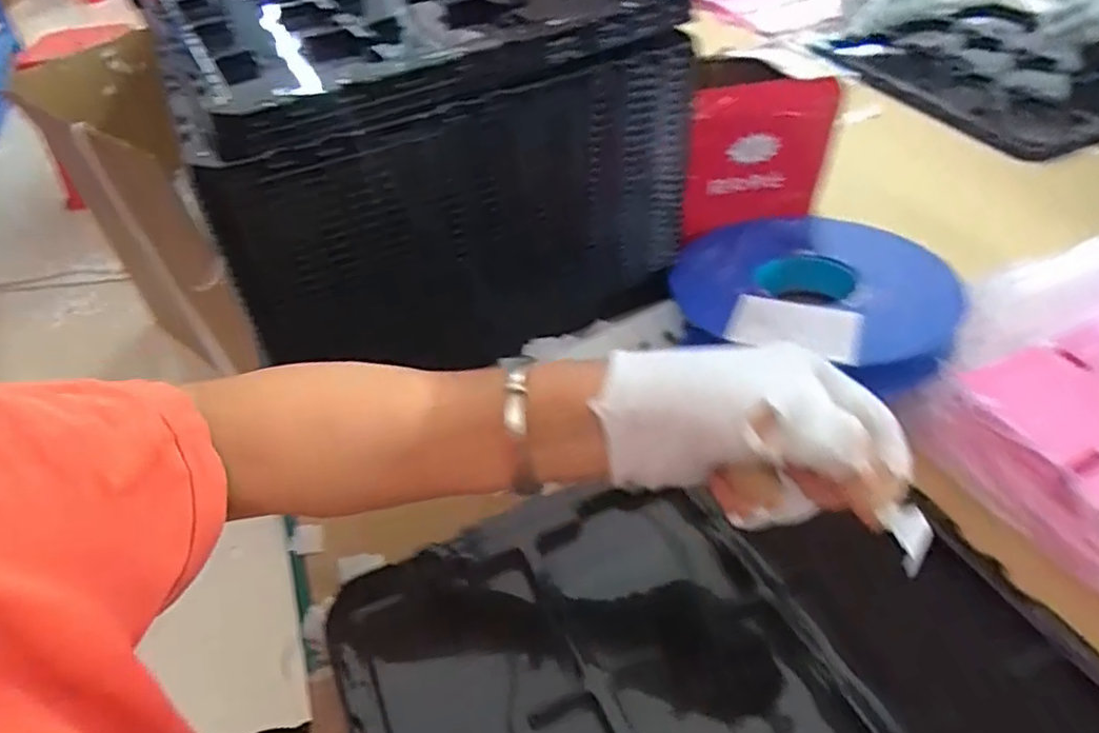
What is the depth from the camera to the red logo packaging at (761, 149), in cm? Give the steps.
Edges: (834, 78), (684, 240)
Actual size across the view ≈ 18.8 cm
Apparent size = √((834 - 684)² + (240 - 78)²) = 221 px
Focal length ≈ 660 px
Distance from the camera = focal length × actual size / apparent size = 660 × 18.8 / 221 = 56.1 cm
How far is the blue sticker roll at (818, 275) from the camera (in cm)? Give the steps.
Edges: (679, 254), (957, 335)
Actual size across the view ≈ 22.7 cm
Apparent size = √((957 - 679)² + (335 - 254)²) = 290 px
Distance from the camera = focal length × actual size / apparent size = 660 × 22.7 / 290 = 51.7 cm
